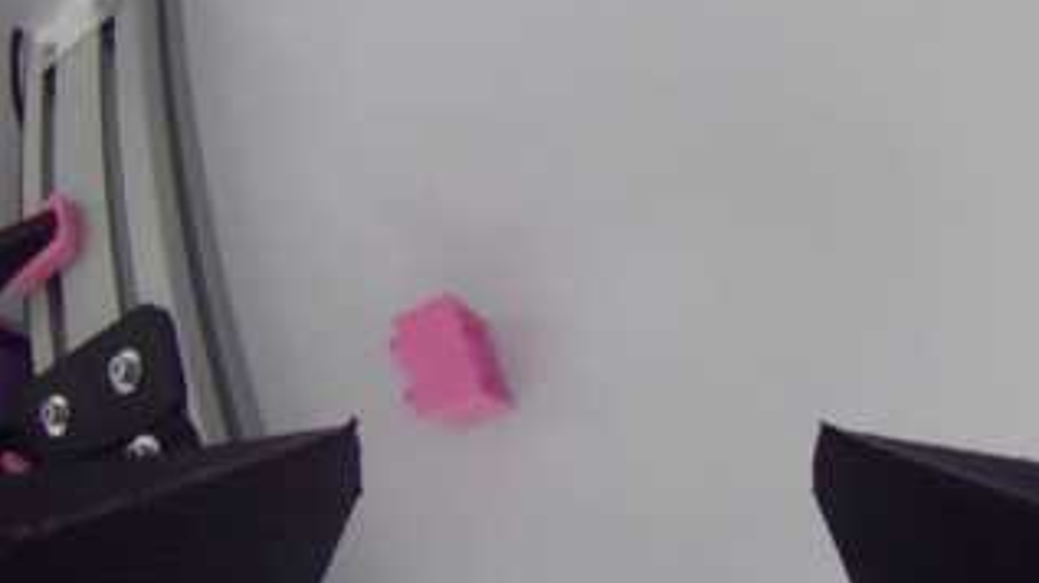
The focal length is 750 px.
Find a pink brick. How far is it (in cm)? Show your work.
Pixel: (440, 345)
Edge pixels: (425, 306), (467, 423)
Apparent size = √((467 − 425)² + (423 − 306)²) = 124 px
True size ≈ 3.5 cm
Distance from the camera = focal length × true size / apparent size = 750 × 3.5 / 124 = 21.2 cm
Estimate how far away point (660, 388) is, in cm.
22.0
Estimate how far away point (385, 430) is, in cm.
23.1
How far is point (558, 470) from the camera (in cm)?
21.7
